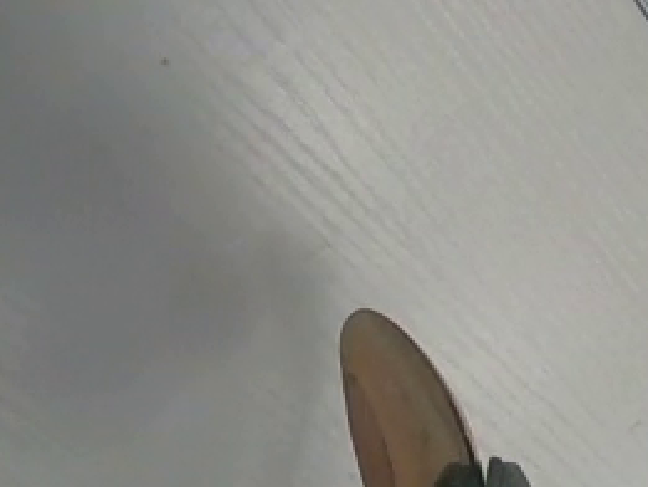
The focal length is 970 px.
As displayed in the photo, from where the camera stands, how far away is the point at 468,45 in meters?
0.191

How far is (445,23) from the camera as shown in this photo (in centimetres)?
18.9

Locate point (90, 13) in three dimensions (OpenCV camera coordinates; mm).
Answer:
(-38, -38, 179)

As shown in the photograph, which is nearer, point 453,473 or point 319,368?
point 453,473

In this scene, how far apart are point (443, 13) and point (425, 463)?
94 millimetres

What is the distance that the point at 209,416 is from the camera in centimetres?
19.5

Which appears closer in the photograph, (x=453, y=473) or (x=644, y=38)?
(x=453, y=473)

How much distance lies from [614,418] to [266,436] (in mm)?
79

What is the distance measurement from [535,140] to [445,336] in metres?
0.044

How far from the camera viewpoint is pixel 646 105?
7.86 inches

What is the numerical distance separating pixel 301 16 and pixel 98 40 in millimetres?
35

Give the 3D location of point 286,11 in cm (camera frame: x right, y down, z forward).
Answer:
(-0.6, -4.1, 18.4)

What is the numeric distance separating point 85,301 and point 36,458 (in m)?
0.032

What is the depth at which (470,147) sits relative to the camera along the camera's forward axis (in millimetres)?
194

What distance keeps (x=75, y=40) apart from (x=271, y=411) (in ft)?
0.250

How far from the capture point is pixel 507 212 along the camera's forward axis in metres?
0.198

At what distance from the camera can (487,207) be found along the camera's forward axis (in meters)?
0.197

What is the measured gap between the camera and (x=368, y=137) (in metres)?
0.191

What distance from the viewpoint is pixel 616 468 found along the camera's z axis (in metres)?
0.214

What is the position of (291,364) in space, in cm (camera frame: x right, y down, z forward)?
(-0.6, 2.4, 19.6)
